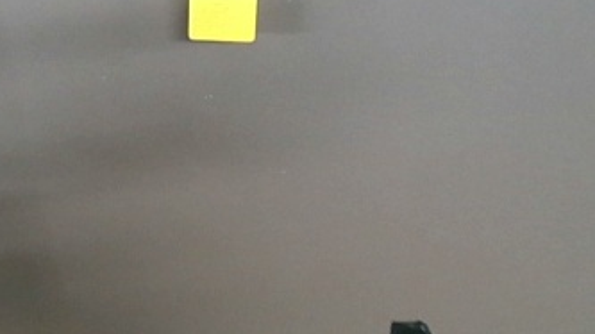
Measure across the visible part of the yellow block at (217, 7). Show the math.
Real span ≈ 4.9 cm
Opposite edges: (190, 7), (256, 7)
Apparent span = 256 − 190 = 66 px
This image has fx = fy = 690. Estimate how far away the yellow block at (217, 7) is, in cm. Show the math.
Depth = focal length × real span / apparent span = 690 × 4.9 / 66 = 51.2 cm
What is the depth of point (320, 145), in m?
0.58
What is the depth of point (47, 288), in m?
0.63
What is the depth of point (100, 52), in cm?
57.3
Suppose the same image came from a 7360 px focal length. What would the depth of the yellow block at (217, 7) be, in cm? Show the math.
Depth = focal length × real span / apparent span = 7360 × 4.9 / 66 = 546.4 cm
